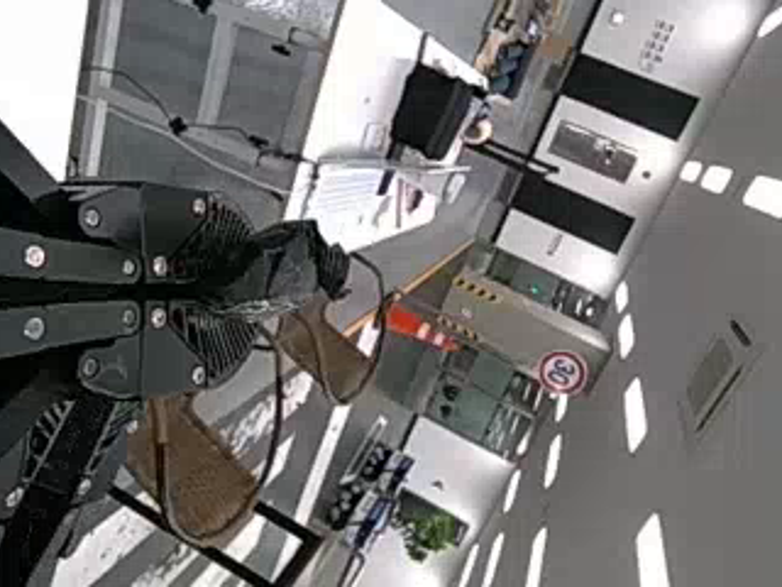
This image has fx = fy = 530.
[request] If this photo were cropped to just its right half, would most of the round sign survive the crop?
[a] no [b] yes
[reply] [b]
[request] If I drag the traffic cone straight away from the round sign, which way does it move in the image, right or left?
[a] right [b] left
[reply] [b]
